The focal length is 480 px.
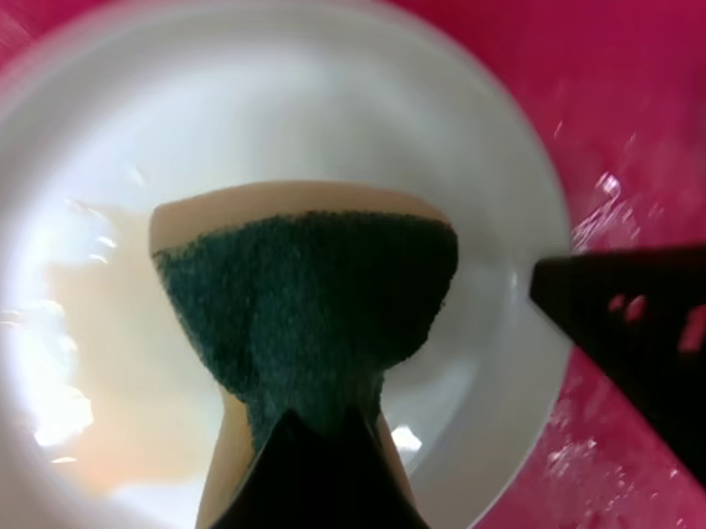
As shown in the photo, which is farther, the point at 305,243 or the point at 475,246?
the point at 475,246

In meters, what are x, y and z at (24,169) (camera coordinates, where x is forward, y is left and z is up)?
(0.119, 0.086, 0.025)

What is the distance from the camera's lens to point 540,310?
0.570 ft

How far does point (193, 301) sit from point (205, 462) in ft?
0.271

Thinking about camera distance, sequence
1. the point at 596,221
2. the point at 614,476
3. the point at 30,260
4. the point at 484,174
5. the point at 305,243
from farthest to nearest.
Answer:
the point at 614,476
the point at 596,221
the point at 484,174
the point at 30,260
the point at 305,243

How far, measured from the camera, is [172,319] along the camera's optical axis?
13.6cm

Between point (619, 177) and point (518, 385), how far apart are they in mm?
84

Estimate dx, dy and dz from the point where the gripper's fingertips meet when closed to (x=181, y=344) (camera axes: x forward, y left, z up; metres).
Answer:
(0.042, 0.044, 0.010)

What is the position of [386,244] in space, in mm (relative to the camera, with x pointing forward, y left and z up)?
(92, -6, 4)

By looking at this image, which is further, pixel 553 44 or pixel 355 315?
pixel 553 44

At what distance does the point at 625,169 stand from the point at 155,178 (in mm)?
161

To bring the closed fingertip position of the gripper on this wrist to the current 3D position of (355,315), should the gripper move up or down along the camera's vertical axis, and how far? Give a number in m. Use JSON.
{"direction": "up", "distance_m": 0.025}

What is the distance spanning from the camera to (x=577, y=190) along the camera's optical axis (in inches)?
6.83

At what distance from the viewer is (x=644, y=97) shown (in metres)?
0.174

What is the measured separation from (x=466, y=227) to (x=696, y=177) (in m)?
0.100

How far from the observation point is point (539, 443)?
0.193m

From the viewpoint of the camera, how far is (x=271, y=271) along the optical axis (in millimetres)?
87

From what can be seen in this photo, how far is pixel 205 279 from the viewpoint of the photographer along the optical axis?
8.8 centimetres

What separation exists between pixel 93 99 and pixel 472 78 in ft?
0.364

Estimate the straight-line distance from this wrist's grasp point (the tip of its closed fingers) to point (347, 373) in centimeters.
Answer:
1.7

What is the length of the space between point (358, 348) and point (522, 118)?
0.363ft

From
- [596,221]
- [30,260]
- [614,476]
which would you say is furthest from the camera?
[614,476]

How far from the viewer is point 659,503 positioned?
222 mm

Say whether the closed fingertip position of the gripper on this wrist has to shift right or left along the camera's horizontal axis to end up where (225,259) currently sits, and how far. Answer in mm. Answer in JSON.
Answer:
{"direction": "left", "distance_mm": 17}

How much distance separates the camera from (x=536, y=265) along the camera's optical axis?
0.162 metres

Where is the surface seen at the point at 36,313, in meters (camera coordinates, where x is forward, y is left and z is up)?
(0.127, 0.088, -0.014)

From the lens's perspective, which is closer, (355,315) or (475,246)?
(355,315)
